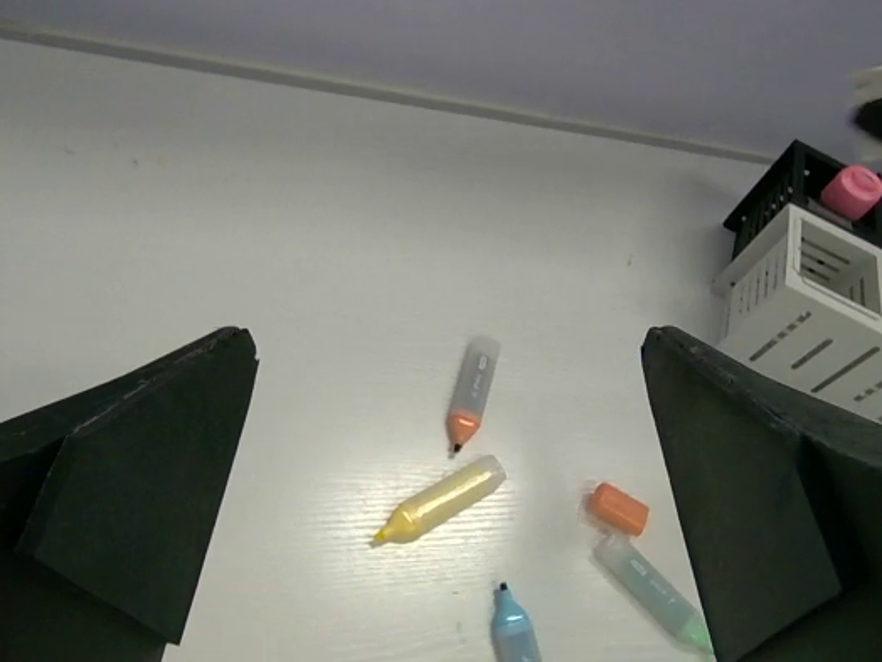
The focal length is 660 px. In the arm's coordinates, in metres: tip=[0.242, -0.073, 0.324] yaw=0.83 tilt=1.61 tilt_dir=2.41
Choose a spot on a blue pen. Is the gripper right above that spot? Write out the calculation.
Blue pen: at (514, 635)
Going straight down, the gripper lands at: (306, 641)
Error right in the image ≈ 0.124 m
Error up in the image ≈ 0.008 m
Image right, in the arm's axes = (cos(yaw), sin(yaw)) = (cos(0.83), sin(0.83)) = (0.675, 0.738)
Image up, in the arm's axes = (-sin(yaw), cos(yaw)) = (-0.738, 0.675)
Move = error right × image right + error up × image up = 0.124 × (0.675, 0.738) + 0.008 × (-0.738, 0.675) = (0.078, 0.097) m
Target = tip + move = (0.242, -0.073) + (0.078, 0.097) = (0.320, 0.024) m
Length of the move = √(0.078² + 0.097²) = 0.124 m
Lined up (within 0.02 m)? 0.124 ≥ 0.02, so no
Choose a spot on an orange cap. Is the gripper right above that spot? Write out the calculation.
Orange cap: at (611, 506)
Going straight down, the gripper lands at: (306, 641)
Error right in the image ≈ 0.200 m
Error up in the image ≈ 0.095 m
Image right, in the arm's axes = (cos(yaw), sin(yaw)) = (cos(0.83), sin(0.83)) = (0.675, 0.738)
Image up, in the arm's axes = (-sin(yaw), cos(yaw)) = (-0.738, 0.675)
Move = error right × image right + error up × image up = 0.200 × (0.675, 0.738) + 0.095 × (-0.738, 0.675) = (0.065, 0.212) m
Target = tip + move = (0.242, -0.073) + (0.065, 0.212) = (0.307, 0.139) m
Length of the move = √(0.065² + 0.212²) = 0.222 m
Lined up (within 0.02 m)? 0.222 ≥ 0.02, so no
